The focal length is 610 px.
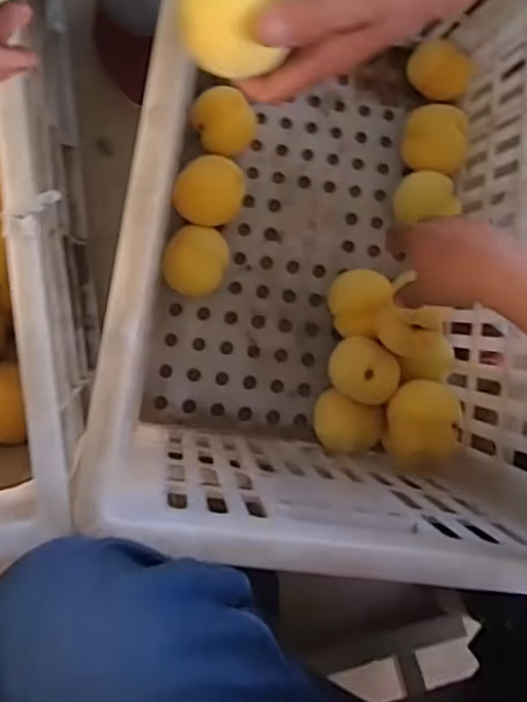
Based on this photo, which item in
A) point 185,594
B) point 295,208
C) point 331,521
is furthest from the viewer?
point 295,208

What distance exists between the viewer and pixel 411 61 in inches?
25.63

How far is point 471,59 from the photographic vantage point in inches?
25.46

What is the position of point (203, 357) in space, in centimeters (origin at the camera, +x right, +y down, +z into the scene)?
(-6.4, 0.0, 65.9)

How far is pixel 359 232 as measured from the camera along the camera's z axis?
672mm

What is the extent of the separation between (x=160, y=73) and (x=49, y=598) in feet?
0.934

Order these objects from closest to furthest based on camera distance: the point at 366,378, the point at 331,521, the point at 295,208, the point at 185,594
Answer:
the point at 185,594
the point at 331,521
the point at 366,378
the point at 295,208

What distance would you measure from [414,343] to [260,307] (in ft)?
0.552

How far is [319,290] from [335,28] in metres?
0.404

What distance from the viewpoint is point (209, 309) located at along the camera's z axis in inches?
25.79

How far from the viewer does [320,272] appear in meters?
0.667

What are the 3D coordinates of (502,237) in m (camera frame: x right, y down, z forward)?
(0.159, -0.079, 0.399)

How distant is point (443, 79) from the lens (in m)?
0.649

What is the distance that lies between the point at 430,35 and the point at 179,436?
1.674 feet

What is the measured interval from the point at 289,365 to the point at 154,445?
182 mm

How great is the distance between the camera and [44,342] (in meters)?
0.352

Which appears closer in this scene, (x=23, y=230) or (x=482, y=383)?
(x=23, y=230)

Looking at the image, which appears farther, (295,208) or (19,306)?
(295,208)

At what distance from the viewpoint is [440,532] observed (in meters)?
0.438

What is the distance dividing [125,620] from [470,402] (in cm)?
41.4

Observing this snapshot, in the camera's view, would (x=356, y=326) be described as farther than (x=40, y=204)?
Yes

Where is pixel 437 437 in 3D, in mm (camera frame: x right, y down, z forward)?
(159, 71, 585)

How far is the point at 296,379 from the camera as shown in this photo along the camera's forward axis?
2.205 ft
